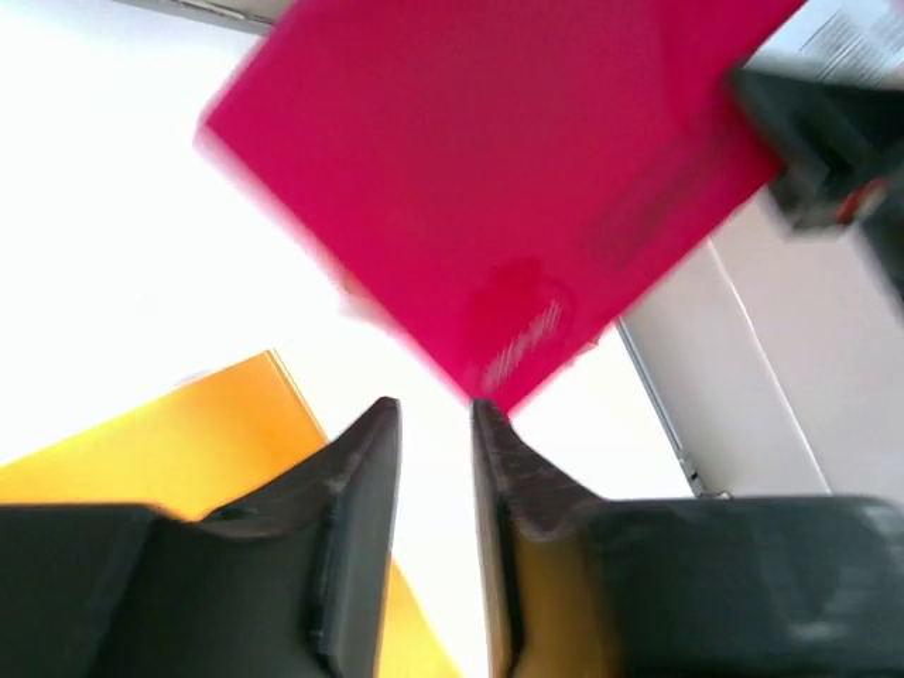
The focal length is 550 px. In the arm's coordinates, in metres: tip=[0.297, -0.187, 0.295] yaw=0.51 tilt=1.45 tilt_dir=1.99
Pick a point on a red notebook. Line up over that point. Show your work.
Red notebook: pixel (506, 163)
Spot straight below the gripper: (167, 556)
Gap right in the image ~ 0.055 m
Gap up in the image ~ 0.154 m
Image right, in the arm's axes = (cos(yaw), sin(yaw)) = (cos(0.51), sin(0.51)) = (0.873, 0.488)
Image up, in the arm's axes = (-sin(yaw), cos(yaw)) = (-0.488, 0.873)
Move = gap right * image right + gap up * image up = 0.055 * (0.873, 0.488) + 0.154 * (-0.488, 0.873) = (-0.027, 0.161) m
Target = tip + move = (0.297, -0.187) + (-0.027, 0.161) = (0.270, -0.026) m
Length of the move = sqrt((-0.027)**2 + 0.161**2) = 0.163 m
Lined up before moving (within 0.02 m)? 0.163 >= 0.02, so no
